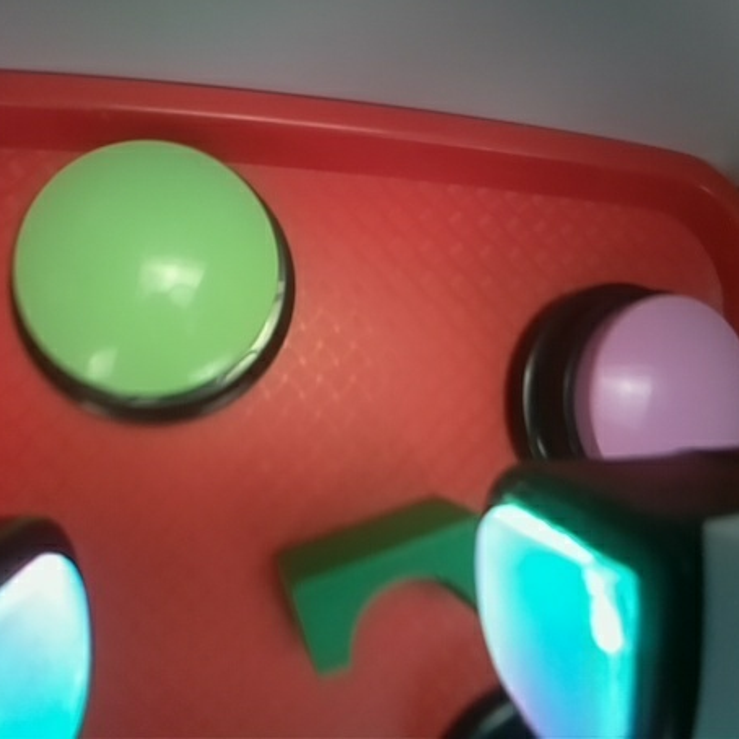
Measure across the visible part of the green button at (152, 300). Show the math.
Physical size ~ 7.2 cm
Edges: (152, 142), (152, 407)
Apparent size = 407 - 142 = 265 px
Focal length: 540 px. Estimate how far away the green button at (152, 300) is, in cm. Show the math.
Distance = focal length * physical size / apparent size = 540 * 7.2 / 265 = 14.7 cm
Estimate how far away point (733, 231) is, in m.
0.20
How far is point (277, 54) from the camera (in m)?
0.15
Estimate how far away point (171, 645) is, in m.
0.17
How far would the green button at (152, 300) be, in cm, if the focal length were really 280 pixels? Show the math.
Distance = focal length * physical size / apparent size = 280 * 7.2 / 265 = 7.6 cm
